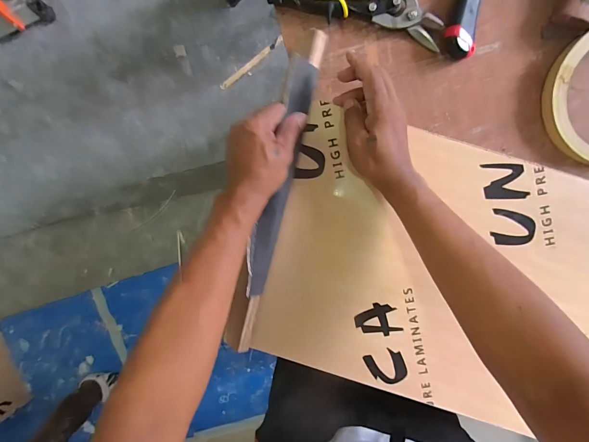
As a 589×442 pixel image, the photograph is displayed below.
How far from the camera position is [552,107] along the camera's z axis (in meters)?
0.407

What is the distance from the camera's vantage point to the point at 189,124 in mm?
1248

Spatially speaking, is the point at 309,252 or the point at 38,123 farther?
the point at 38,123

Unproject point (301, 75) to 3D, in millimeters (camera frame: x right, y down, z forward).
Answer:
(9, -180, 384)

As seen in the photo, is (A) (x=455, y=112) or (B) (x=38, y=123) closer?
(A) (x=455, y=112)

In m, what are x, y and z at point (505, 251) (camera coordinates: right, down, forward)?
(0.288, 0.041, 0.424)

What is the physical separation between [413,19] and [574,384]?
42.7cm

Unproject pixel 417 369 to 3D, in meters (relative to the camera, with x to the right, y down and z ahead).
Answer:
(0.177, 0.212, 0.445)

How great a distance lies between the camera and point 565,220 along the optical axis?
0.415 m

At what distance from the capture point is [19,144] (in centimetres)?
126.8

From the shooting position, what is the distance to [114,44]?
1.206 meters

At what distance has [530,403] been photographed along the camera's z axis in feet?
0.828

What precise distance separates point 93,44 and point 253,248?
1.297m

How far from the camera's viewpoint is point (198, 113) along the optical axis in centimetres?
124.1

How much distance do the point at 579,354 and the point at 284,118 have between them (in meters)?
0.354

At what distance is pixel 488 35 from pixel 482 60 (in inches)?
1.24

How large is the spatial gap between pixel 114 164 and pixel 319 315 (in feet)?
3.871

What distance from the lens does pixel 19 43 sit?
122.2 cm

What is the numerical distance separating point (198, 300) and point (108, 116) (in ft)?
4.020

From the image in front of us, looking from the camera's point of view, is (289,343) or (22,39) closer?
(289,343)

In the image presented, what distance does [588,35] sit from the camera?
1.243ft
